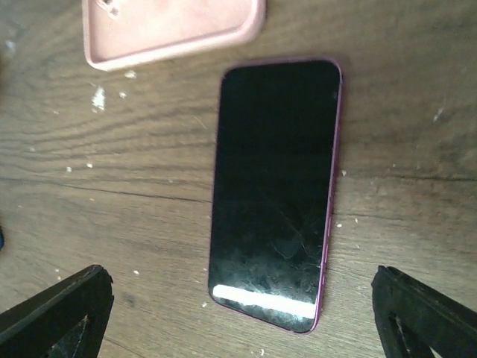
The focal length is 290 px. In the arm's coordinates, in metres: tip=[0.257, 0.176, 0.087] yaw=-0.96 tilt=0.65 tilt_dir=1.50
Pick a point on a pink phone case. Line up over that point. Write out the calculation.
Pink phone case: pixel (128, 33)
Spot straight below the gripper: (306, 239)
Offset right in the image ≈ -0.138 m
Offset up in the image ≈ 0.138 m
Image right, in the arm's axes = (cos(yaw), sin(yaw)) = (cos(-0.96), sin(-0.96)) = (0.574, -0.819)
Image up, in the arm's axes = (-sin(yaw), cos(yaw)) = (0.819, 0.574)
Move = offset right * image right + offset up * image up = -0.138 * (0.574, -0.819) + 0.138 * (0.819, 0.574) = (0.034, 0.192) m
Goal = tip + move = (0.257, 0.176) + (0.034, 0.192) = (0.291, 0.368) m
Distance to move = sqrt(0.034^2 + 0.192^2) = 0.195 m
Lined up already (within 0.02 m)? 0.195 >= 0.02, so no
